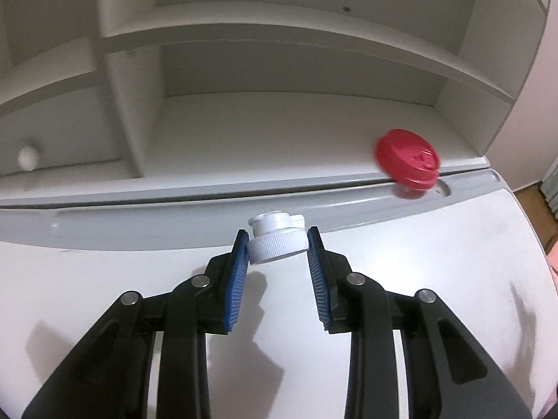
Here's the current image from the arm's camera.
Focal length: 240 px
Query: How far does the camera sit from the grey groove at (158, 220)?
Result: 16.7 cm
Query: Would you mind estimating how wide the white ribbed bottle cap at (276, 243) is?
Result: 2.7 cm
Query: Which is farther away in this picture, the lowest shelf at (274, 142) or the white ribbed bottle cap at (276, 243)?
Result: the lowest shelf
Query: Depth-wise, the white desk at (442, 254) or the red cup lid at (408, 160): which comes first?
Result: the white desk
